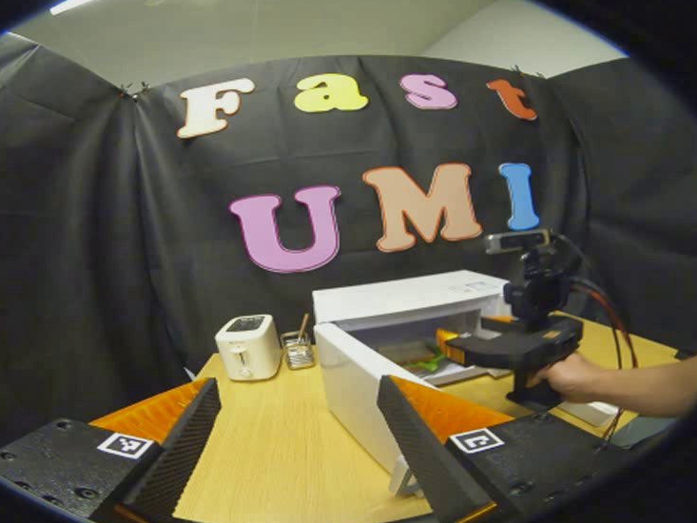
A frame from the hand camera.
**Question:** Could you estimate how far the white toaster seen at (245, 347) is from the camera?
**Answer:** 24.6 in, roughly.

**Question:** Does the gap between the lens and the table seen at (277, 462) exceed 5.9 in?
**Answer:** Yes

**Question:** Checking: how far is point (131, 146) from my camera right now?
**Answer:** Approximately 28.7 in.

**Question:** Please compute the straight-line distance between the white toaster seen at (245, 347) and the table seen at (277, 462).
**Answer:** About 12.6 in apart.

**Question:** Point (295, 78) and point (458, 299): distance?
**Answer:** Around 34.2 in.

